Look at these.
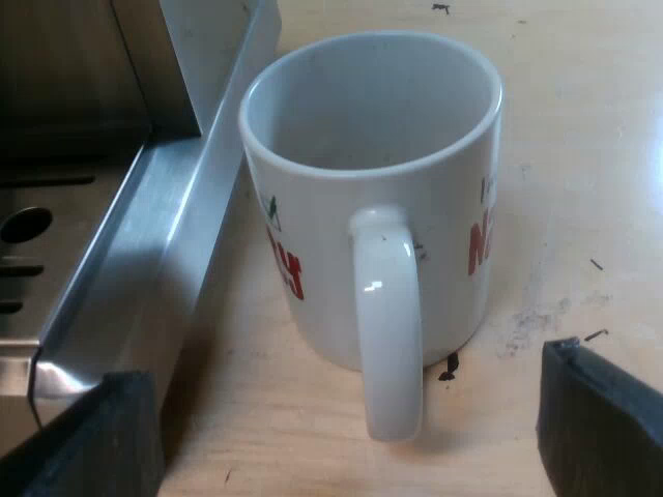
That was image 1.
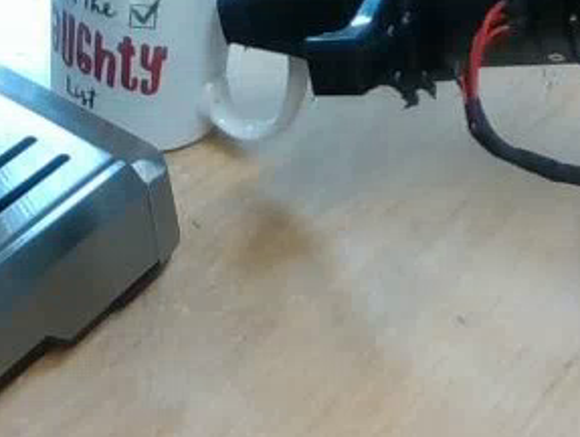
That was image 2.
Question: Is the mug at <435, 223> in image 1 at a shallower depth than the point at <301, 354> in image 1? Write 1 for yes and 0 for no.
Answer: 1

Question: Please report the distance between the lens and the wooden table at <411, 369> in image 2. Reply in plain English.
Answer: Approximately 0.474 meters.

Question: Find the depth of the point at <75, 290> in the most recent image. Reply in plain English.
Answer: Roughly 0.432 meters.

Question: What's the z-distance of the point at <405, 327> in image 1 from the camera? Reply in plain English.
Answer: Around 0.167 meters.

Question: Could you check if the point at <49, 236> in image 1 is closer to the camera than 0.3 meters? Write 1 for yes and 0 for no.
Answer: 1

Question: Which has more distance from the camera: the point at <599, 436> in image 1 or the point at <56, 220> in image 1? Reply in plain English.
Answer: The more distant is the point at <56, 220> in image 1.

